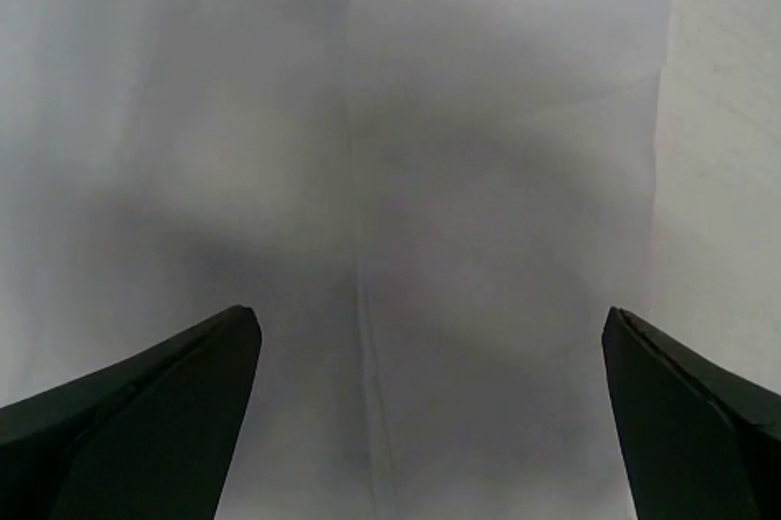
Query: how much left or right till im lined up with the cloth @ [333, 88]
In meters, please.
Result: 0.022 m to the left to line up with the cloth @ [333, 88].
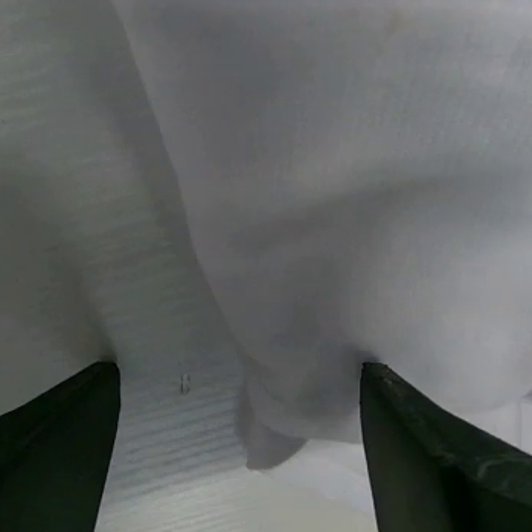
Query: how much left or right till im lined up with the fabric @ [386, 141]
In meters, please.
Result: 0.030 m to the right to line up with the fabric @ [386, 141].
